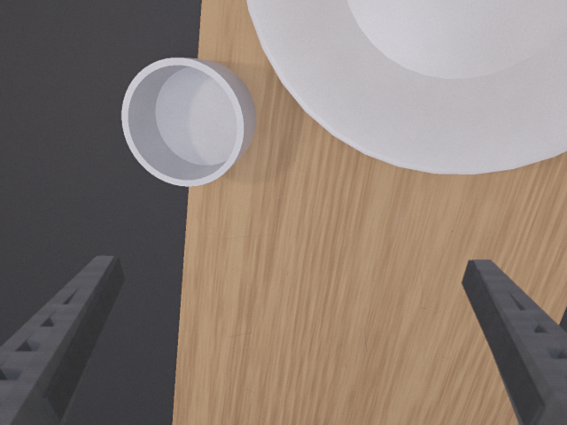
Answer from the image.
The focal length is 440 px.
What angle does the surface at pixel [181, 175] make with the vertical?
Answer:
2 deg.
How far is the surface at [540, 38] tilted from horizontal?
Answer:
0 deg.
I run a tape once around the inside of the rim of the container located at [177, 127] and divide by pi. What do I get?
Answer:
5.7 centimetres.
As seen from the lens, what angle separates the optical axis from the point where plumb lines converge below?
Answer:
21 deg.
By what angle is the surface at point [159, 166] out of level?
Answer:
89 deg.
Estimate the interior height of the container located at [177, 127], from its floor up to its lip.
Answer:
3.1 centimetres.
